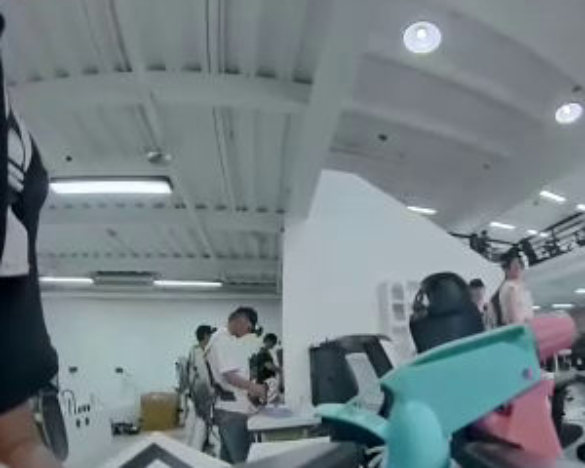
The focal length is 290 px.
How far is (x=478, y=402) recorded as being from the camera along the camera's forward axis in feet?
0.21

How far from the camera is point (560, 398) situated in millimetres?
663

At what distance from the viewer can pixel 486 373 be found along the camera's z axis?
0.07 metres

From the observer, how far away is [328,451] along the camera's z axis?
8.2cm

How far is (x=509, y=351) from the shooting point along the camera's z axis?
0.07 m

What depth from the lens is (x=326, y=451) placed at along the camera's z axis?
0.270 feet
